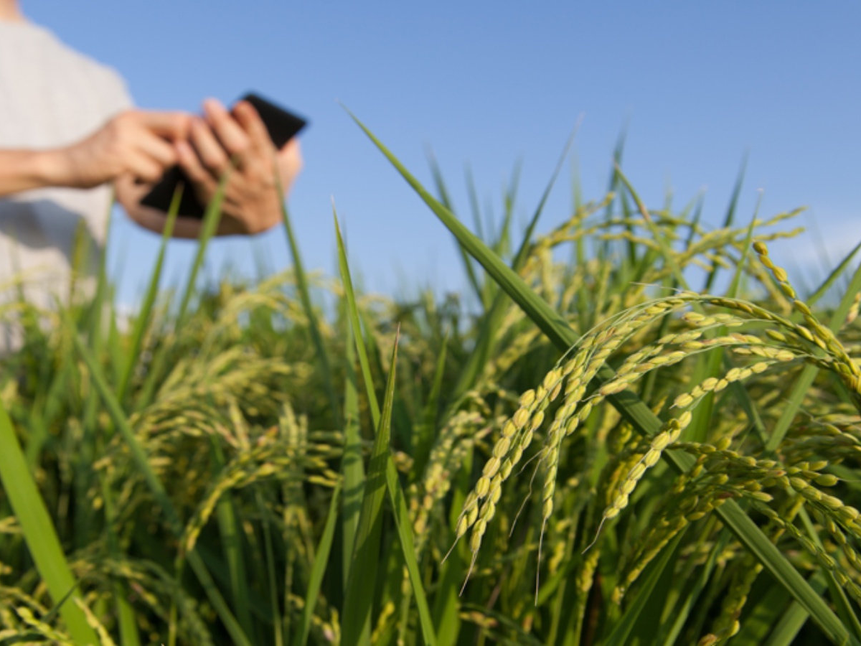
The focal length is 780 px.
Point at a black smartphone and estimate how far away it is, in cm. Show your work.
Location: (177, 177)
Edges: (152, 207), (290, 112)
Apparent size = sqrt((290 - 152)**2 + (207 - 112)**2) = 168 px
Real size ~ 16.2 cm
Depth = focal length * real size / apparent size = 780 * 16.2 / 168 = 75.2 cm
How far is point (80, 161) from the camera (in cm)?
71.5
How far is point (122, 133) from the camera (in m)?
0.699
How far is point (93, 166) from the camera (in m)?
0.710
